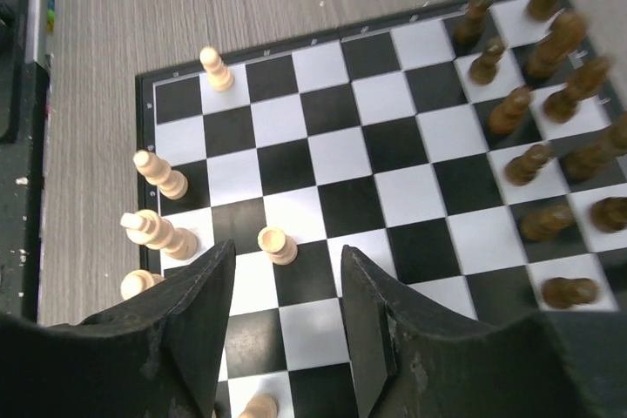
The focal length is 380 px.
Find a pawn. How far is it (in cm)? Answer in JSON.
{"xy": [543, 224], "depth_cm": 17.7}
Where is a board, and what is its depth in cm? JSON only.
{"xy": [343, 151], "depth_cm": 21.9}
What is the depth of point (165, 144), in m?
0.239
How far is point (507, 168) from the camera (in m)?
0.199
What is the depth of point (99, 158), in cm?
26.4
